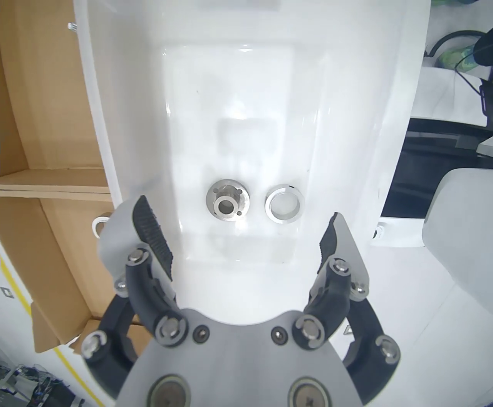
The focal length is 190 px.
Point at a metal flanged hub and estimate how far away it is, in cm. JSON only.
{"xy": [226, 199], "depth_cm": 21.8}
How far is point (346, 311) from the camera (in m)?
0.069
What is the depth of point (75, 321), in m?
0.331
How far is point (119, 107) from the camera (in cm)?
13.7
